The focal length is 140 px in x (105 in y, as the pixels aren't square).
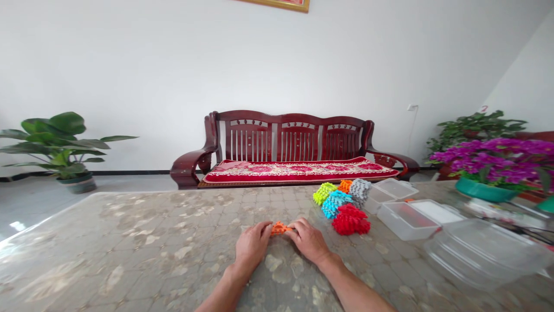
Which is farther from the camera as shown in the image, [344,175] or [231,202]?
[344,175]

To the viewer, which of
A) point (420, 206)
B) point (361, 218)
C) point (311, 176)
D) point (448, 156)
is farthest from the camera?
point (311, 176)

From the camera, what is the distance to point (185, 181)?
2.978 ft

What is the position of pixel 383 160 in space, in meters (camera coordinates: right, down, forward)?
(1.074, 0.057, 1.286)

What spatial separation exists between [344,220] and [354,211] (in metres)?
0.050

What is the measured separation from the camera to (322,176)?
40.09 inches

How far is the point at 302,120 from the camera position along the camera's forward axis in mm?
1396

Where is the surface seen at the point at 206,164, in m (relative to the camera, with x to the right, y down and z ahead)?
(-0.582, 0.095, 1.198)

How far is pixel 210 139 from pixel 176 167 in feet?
1.766

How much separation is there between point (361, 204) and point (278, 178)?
0.599 metres

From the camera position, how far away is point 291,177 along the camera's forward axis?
1.011m

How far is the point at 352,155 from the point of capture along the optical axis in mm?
1532

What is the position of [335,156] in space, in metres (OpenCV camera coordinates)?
(0.687, 0.015, 1.527)

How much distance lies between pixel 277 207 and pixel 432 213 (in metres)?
0.532

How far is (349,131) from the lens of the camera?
1477 millimetres

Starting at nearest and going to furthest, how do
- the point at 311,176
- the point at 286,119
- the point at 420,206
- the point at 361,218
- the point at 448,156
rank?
the point at 361,218
the point at 420,206
the point at 448,156
the point at 311,176
the point at 286,119

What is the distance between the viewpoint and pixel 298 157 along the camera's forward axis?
57.61 inches

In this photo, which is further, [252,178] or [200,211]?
[252,178]

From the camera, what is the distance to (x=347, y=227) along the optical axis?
1.316 feet

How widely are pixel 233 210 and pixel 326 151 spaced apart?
4.080 feet

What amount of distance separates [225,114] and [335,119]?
112.0cm

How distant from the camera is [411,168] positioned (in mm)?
1060

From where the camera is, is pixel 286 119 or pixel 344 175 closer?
pixel 344 175
